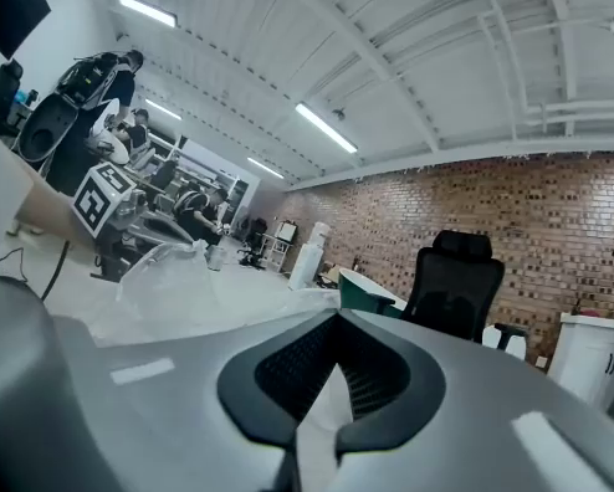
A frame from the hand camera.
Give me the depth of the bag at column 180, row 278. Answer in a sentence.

The bag at column 180, row 278 lies at roughly 10 in from the camera.

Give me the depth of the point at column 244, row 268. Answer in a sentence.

The point at column 244, row 268 lies at roughly 139 in from the camera.

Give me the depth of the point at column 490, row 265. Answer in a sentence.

The point at column 490, row 265 lies at roughly 29 in from the camera.

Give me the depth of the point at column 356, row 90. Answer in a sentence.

The point at column 356, row 90 lies at roughly 77 in from the camera.

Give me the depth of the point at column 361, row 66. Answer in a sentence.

The point at column 361, row 66 lies at roughly 62 in from the camera.

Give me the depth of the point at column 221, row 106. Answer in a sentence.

The point at column 221, row 106 lies at roughly 137 in from the camera.

